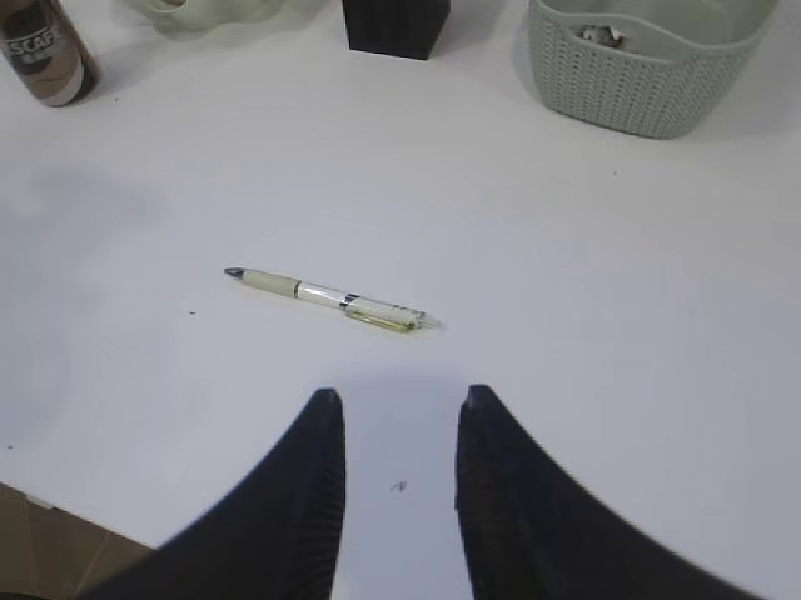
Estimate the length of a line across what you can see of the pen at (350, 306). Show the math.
Actual size ~ 14.5 cm
Edges: (225, 274), (431, 327)
Apparent size = sqrt((431 - 225)**2 + (327 - 274)**2) = 213 px
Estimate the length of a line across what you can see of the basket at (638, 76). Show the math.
Actual size ~ 17.0 cm
Edges: (517, 70), (744, 70)
Apparent size = 744 - 517 = 227 px
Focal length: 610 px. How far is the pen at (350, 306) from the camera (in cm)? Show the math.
Distance from the camera = focal length * actual size / apparent size = 610 * 14.5 / 213 = 41.5 cm
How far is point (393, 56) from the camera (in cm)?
52.4
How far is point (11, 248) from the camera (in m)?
0.446
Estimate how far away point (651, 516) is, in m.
0.310
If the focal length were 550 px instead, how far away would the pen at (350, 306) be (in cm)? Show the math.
Distance from the camera = focal length * actual size / apparent size = 550 * 14.5 / 213 = 37.4 cm
